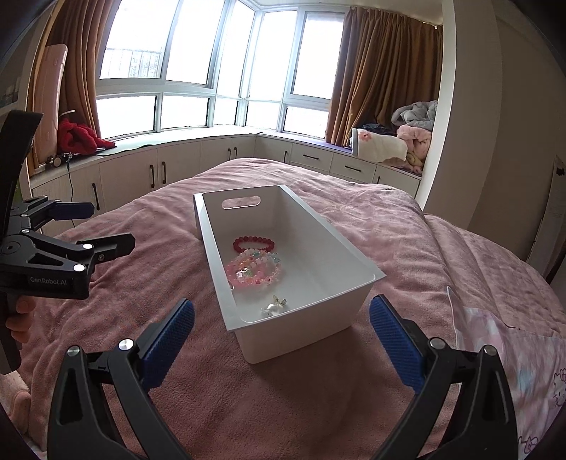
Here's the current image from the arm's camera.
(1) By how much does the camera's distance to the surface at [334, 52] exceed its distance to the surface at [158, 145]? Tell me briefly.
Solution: Just about 72 centimetres.
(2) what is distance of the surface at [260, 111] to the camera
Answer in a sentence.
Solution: It's about 232 centimetres away.
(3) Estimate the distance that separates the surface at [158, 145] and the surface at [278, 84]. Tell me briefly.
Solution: roughly 180 centimetres
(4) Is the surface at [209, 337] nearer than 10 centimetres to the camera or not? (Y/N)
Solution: N
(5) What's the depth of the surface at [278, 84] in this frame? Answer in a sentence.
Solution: I'd say 207 centimetres.
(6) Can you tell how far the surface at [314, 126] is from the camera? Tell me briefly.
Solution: 217 centimetres or so.
